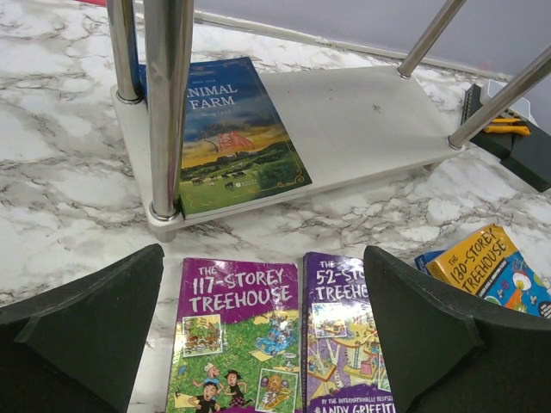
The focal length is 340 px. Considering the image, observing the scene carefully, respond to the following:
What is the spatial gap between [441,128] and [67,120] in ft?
1.83

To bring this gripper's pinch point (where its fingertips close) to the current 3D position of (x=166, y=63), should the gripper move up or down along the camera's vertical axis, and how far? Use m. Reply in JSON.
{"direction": "up", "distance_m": 0.102}

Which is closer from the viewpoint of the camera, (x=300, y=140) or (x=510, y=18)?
(x=300, y=140)

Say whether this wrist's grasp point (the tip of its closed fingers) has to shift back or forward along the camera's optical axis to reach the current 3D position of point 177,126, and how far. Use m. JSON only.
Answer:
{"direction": "forward", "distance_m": 0.088}

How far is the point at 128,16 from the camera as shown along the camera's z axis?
1.030ft

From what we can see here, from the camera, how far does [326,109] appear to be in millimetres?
495

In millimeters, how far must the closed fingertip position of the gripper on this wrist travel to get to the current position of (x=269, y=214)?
310

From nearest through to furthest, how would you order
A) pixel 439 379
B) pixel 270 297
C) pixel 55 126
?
pixel 439 379 → pixel 270 297 → pixel 55 126

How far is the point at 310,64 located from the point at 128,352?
2.078ft

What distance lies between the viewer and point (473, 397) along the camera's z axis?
0.231ft

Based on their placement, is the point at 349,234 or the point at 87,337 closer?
the point at 87,337

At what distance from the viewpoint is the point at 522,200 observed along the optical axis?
634 mm

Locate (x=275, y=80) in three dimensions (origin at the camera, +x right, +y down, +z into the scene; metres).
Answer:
(-0.005, -0.191, 0.493)

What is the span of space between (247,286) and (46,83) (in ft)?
1.28

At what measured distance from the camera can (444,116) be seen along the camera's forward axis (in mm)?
690

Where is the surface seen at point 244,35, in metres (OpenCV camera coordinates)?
(-0.063, -0.329, 0.629)

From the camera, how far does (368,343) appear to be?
1.275 ft

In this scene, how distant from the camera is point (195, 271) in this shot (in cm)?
36.8

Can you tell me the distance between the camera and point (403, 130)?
0.52 meters

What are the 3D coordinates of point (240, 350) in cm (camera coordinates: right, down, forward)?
(-3.8, 14.3, 34.2)

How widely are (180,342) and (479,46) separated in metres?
0.88

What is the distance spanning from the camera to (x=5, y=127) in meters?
0.41

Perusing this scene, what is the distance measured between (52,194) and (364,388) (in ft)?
1.36

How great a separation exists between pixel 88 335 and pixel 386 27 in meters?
0.79

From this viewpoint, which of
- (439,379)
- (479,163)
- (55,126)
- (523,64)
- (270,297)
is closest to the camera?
(439,379)

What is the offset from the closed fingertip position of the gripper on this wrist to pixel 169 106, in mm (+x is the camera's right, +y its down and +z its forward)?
(-64, -86, 67)

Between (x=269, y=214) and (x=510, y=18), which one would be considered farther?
(x=510, y=18)
